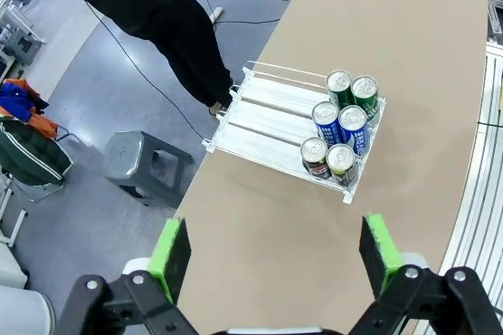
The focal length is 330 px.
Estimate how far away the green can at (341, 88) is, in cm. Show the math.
True size ≈ 4.4 cm
Opposite edges: (328, 90), (350, 88)
Size in the image = √((350 - 328)² + (90 - 88)²) = 22 px
Distance from the camera = focal length × true size / size in the image = 330 × 4.4 / 22 = 66.0 cm
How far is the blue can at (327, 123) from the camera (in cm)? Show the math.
True size ≈ 4.0 cm
Opposite edges: (317, 125), (338, 122)
Size in the image = √((338 - 317)² + (125 - 122)²) = 21 px
Distance from the camera = focal length × true size / size in the image = 330 × 4.0 / 21 = 62.9 cm
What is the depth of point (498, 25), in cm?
160.7
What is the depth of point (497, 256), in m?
0.600
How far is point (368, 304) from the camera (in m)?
0.546
